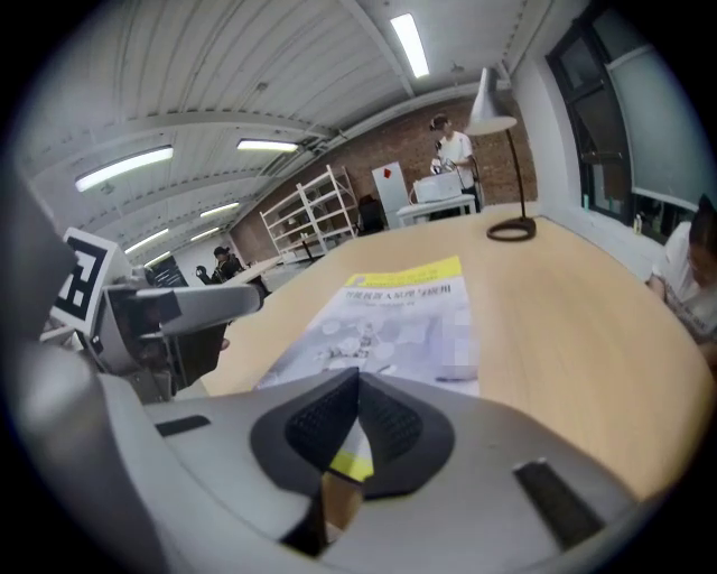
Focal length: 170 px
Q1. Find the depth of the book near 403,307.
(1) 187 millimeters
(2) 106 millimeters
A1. 1

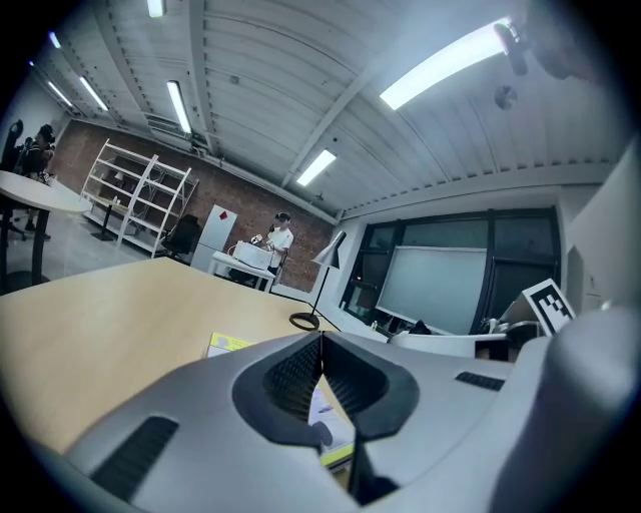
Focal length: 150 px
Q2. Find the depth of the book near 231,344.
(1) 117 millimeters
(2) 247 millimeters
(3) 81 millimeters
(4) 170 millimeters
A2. 2

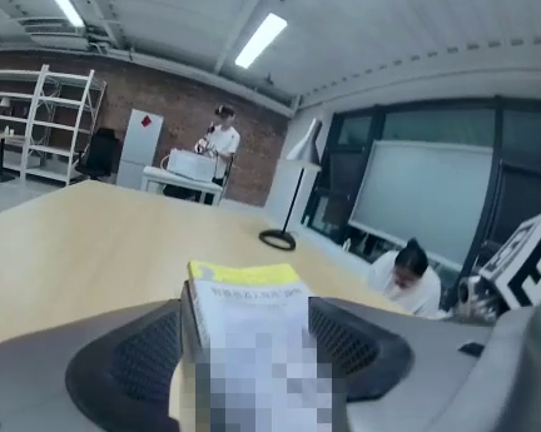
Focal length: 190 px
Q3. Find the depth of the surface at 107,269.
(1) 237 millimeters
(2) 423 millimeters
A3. 1

